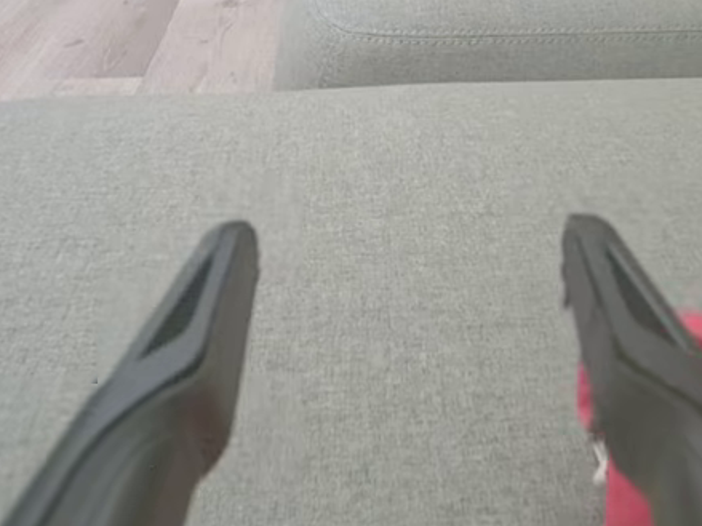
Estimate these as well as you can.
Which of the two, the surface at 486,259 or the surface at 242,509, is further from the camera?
surface at 486,259
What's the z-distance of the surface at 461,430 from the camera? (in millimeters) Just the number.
233
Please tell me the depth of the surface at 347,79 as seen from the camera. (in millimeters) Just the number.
591
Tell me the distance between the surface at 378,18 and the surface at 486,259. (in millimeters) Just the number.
360
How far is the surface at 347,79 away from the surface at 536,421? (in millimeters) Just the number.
409
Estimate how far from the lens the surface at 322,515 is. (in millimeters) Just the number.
216
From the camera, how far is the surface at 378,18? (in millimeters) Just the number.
593
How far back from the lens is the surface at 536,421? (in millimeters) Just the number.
232
